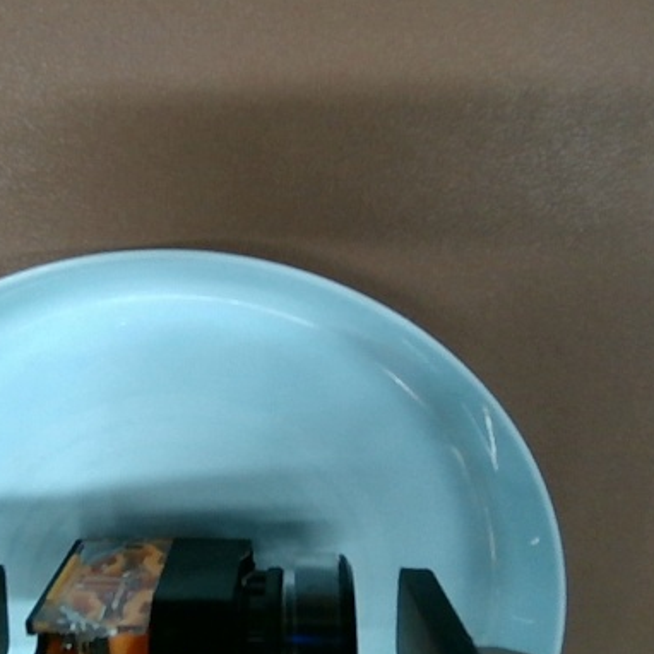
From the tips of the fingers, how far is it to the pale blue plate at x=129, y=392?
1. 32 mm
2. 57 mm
2

